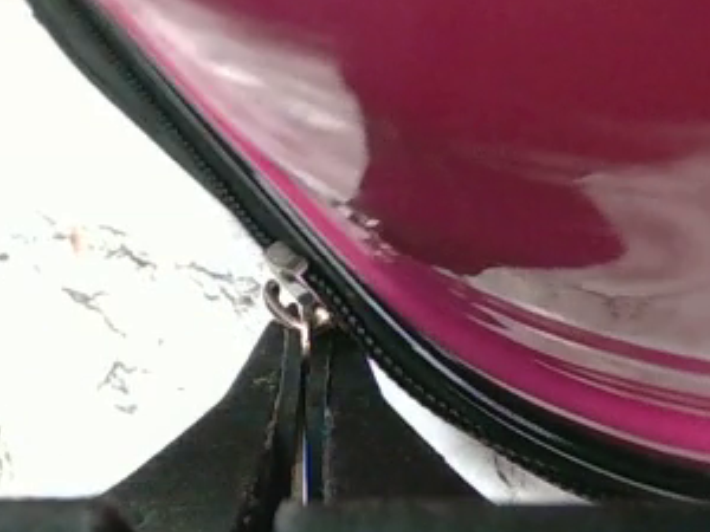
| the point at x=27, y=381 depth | 29.6 centimetres. |
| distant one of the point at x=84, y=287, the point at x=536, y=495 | The point at x=84, y=287. |
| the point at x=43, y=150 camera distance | 31.9 centimetres. |
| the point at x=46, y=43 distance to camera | 33.3 centimetres. |
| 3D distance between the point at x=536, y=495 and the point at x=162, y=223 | 14.1 centimetres. |
